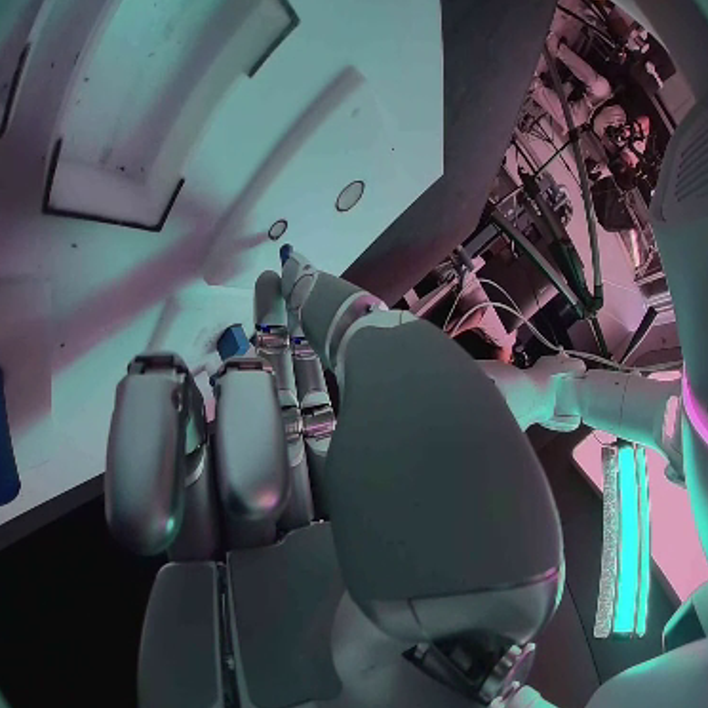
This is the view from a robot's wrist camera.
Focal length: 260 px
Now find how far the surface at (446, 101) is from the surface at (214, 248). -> Around 170 millimeters
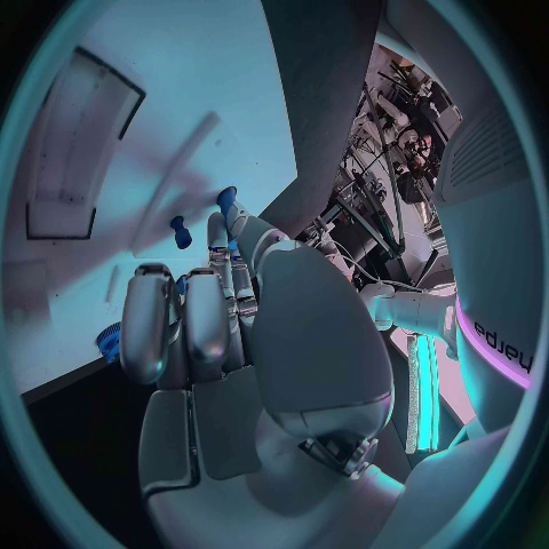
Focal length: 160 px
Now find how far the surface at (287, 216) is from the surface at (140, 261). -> Around 309 millimeters
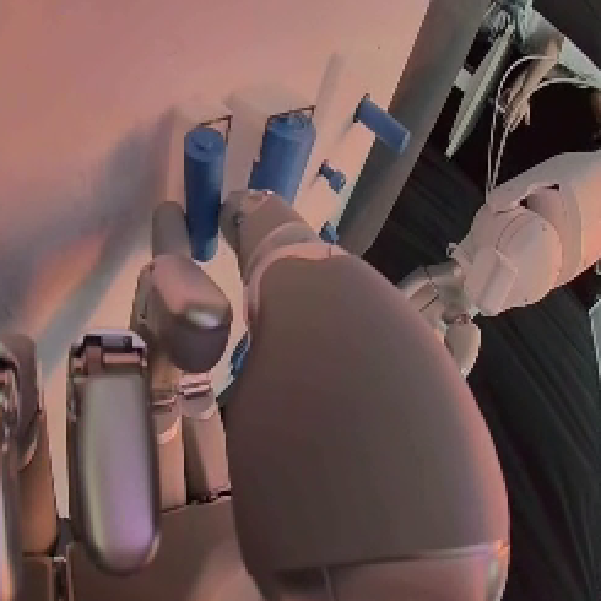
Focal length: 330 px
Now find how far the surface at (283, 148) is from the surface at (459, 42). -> Around 514 millimeters
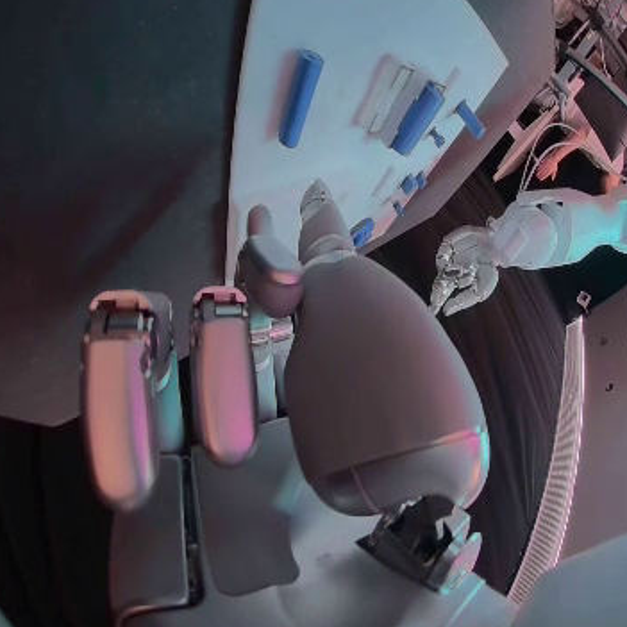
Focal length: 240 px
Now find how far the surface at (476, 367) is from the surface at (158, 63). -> Around 1374 millimeters
